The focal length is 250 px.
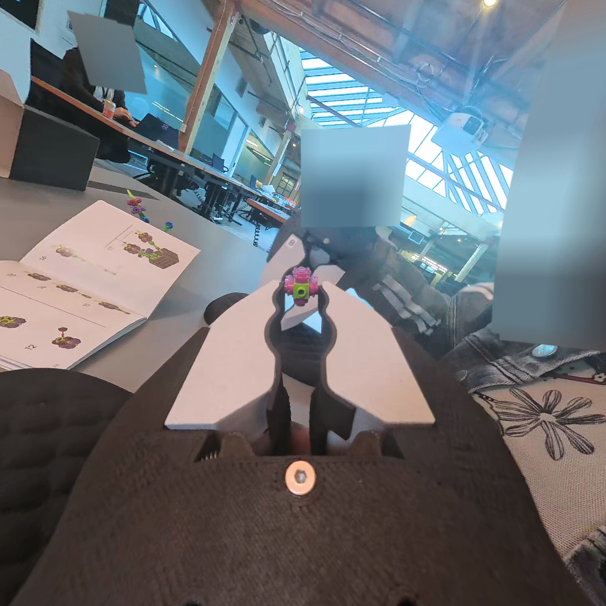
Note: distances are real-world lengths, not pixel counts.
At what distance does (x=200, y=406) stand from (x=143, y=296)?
0.233 metres

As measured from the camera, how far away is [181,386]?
0.072 metres

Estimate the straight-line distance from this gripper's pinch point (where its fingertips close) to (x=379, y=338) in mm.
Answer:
65

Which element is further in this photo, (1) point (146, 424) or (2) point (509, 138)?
(2) point (509, 138)

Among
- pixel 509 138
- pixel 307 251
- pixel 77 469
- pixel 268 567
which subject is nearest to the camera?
pixel 268 567

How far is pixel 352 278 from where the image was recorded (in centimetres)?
26.0

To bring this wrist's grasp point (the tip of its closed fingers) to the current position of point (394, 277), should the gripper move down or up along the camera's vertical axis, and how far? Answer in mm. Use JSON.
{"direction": "up", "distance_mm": 23}

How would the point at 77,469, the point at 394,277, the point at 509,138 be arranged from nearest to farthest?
1. the point at 77,469
2. the point at 394,277
3. the point at 509,138

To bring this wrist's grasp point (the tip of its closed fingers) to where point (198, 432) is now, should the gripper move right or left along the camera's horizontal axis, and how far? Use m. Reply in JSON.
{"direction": "left", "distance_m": 0.025}

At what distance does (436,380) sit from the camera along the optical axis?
2.90 inches

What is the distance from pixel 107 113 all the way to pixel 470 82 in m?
4.162

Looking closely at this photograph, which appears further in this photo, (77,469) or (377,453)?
(77,469)

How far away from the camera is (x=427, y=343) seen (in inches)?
13.68

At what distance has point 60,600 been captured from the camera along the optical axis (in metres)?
0.037

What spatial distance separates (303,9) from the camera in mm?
3510

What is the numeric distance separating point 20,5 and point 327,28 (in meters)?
3.866

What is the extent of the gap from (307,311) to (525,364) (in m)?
0.205

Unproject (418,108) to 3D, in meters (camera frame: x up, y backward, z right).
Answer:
(2.828, -3.695, 1.672)

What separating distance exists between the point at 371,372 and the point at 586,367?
247 millimetres

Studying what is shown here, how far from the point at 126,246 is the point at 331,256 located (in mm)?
217

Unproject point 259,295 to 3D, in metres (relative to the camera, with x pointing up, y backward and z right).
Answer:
(0.003, -0.112, -0.019)

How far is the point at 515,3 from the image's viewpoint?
242.7cm

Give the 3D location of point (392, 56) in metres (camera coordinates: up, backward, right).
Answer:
(3.360, -3.468, 1.216)

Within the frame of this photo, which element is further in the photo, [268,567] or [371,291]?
[371,291]

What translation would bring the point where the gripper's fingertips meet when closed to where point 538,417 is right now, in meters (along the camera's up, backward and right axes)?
(-0.097, -0.052, 0.182)

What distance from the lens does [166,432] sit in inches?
2.41

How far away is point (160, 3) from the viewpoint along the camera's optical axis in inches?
156.48
